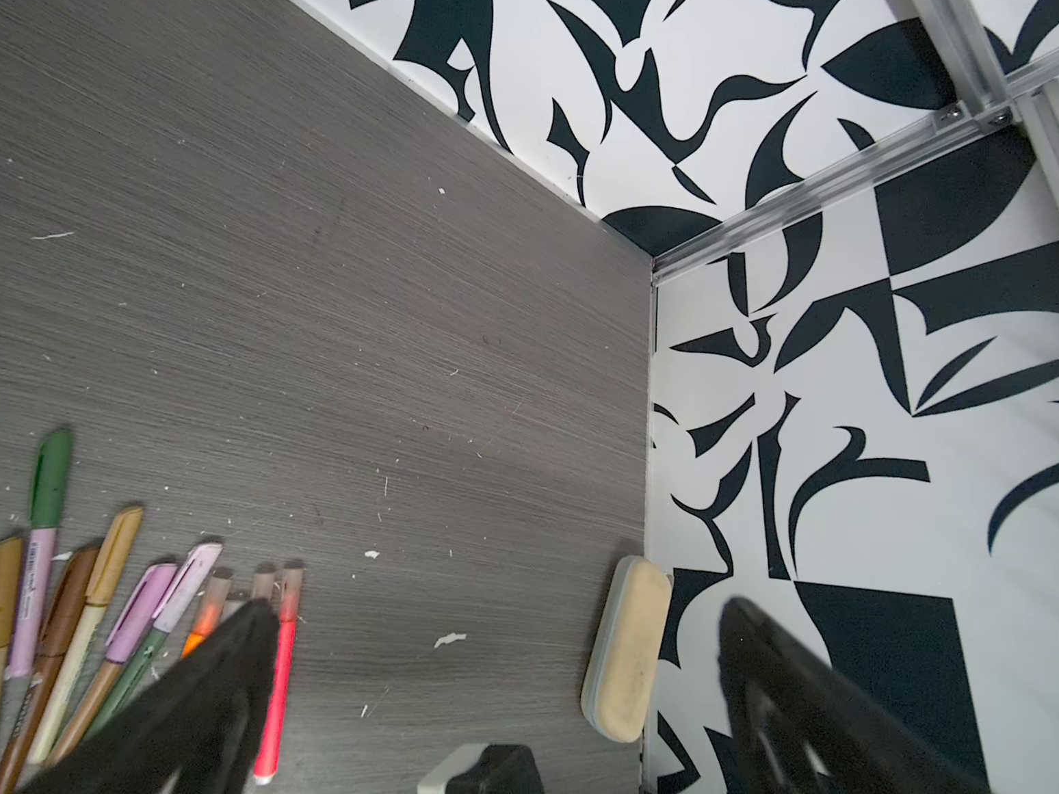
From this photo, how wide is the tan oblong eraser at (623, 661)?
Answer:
Approximately 73 mm.
